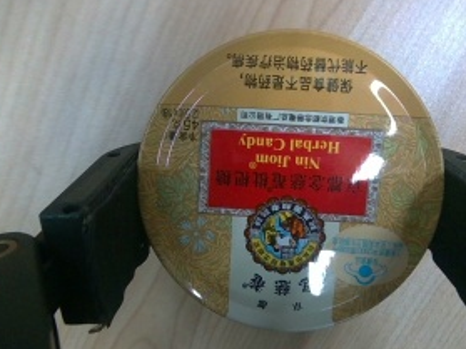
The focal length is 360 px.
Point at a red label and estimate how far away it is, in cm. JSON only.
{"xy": [268, 164], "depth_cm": 8.1}
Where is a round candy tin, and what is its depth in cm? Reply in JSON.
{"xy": [291, 162], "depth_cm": 8.1}
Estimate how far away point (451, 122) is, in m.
0.12
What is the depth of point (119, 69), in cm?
12.1
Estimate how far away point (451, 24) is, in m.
0.12
